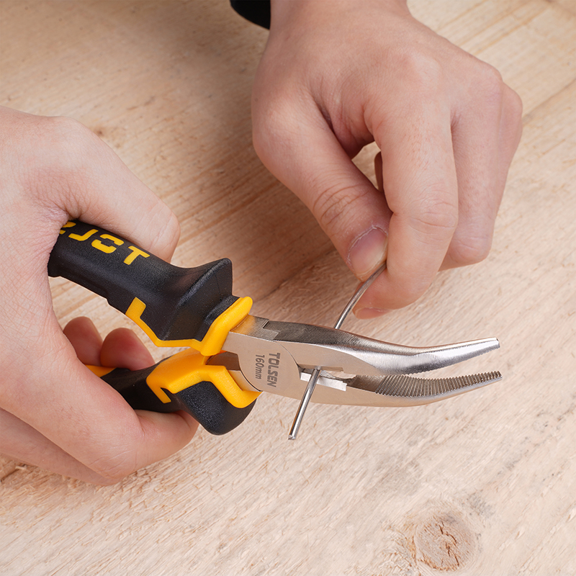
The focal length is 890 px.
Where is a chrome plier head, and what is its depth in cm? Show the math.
Location: (345, 365)
Endpoints: (215, 356), (500, 378)
Size in pixels = sqrt((500 - 215)^2 + (378 - 356)^2) = 286 px
Actual size ≈ 7.0 cm
Distance = focal length * actual size / size in pixels = 890 * 7.0 / 286 = 21.8 cm
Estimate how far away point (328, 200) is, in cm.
26.8
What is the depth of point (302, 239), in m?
0.300
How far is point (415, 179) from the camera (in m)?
0.251
